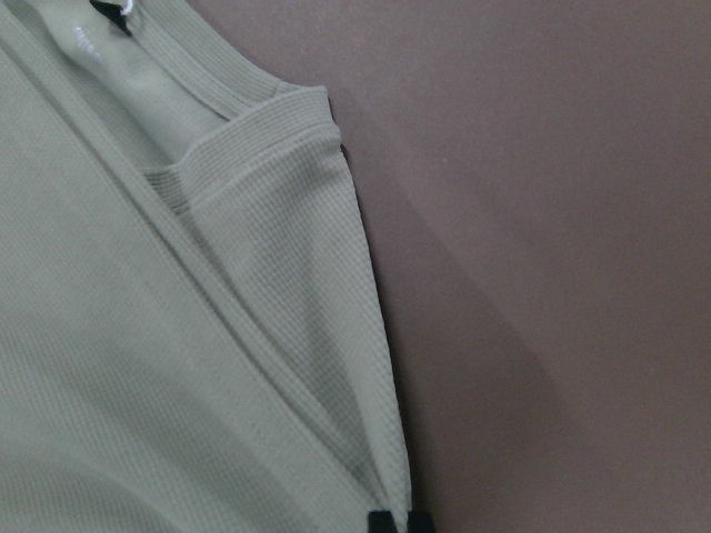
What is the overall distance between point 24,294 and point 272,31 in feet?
0.49

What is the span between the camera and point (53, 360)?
0.20m

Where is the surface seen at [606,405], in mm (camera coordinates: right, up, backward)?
(88, -50, -182)

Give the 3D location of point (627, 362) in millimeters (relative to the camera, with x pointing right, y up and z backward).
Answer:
(96, -35, -182)

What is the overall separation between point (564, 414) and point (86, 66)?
24.0 centimetres

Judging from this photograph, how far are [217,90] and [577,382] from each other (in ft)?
0.59

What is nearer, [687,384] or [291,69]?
[687,384]

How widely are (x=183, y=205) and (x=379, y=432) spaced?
0.12 metres

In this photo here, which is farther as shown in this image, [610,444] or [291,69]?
[291,69]

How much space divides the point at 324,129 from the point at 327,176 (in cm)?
1.8

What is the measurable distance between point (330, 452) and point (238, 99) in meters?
0.14

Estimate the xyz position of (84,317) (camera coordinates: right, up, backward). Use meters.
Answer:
(-0.109, -0.021, -0.206)

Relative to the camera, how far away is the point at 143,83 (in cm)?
21.7

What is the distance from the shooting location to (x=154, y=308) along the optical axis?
0.656 ft

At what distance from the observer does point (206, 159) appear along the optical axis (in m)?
0.20

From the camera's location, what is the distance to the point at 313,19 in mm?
211

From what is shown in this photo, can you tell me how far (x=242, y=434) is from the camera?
18.3cm

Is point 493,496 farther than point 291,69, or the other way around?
point 291,69

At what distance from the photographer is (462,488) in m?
0.19

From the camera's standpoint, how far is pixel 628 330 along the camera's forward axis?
18.3cm

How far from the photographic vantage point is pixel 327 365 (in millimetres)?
188
